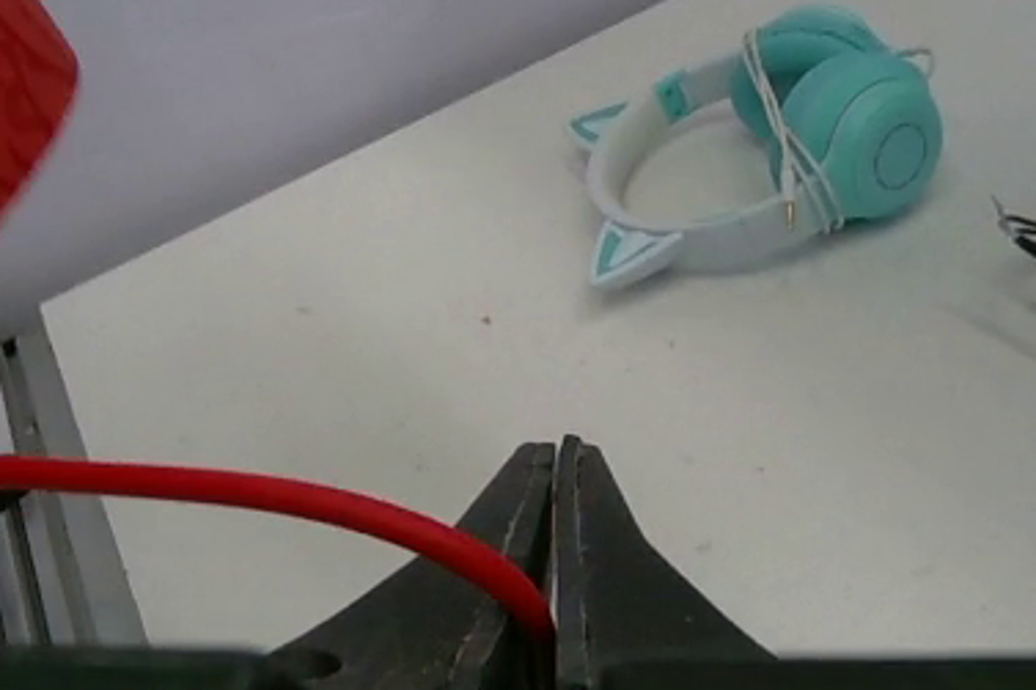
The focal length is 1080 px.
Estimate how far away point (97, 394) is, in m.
0.592
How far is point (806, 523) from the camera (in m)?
0.414
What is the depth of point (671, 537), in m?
0.425
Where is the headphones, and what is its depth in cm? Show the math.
Location: (842, 114)
Opposite edges: (591, 199), (926, 83)
Size in pixels = sqrt((926 - 591)**2 + (199 - 83)**2) = 355 px
Actual size ~ 18.0 cm
Distance = focal length * actual size / size in pixels = 1080 * 18.0 / 355 = 54.8 cm
